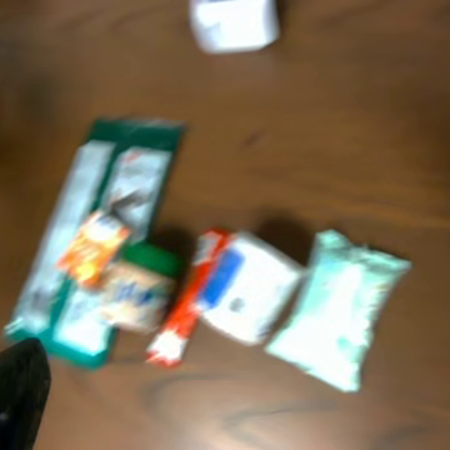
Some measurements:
Input: Say whether the arm needs to shift left or right to align with the green packet at (323, 341).
Output: Right.
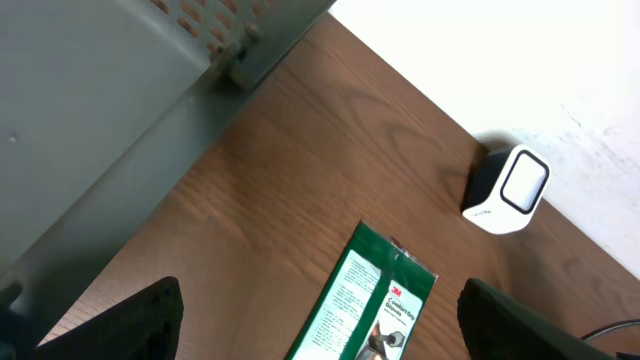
Input: Say whether the arm needs to shift left or right to align with the green packet at (367, 308).
Output: Right.
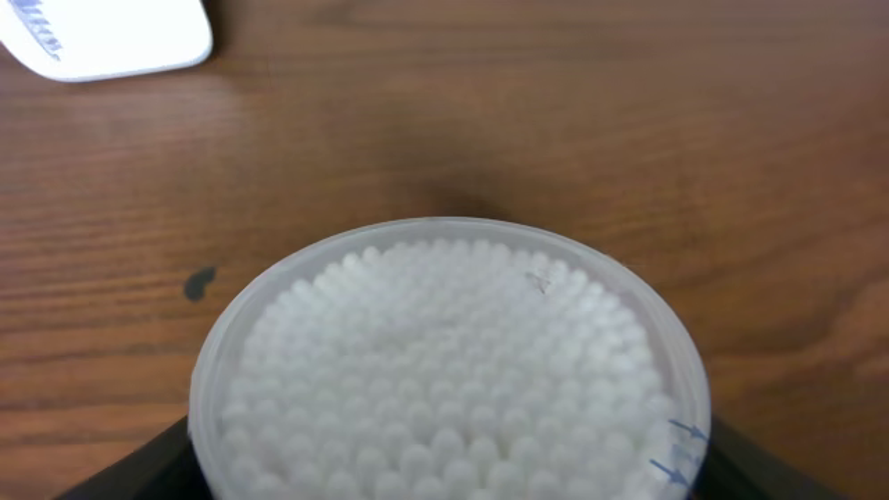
Input: Say whether the arm needs to shift left or right to align with the barcode at (38, 28).
Output: Left.
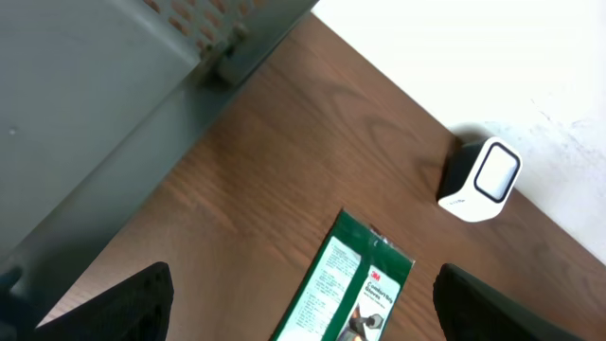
Input: Say whether the arm needs to shift left or right to align with the green packet at (347, 293).
Output: Right.
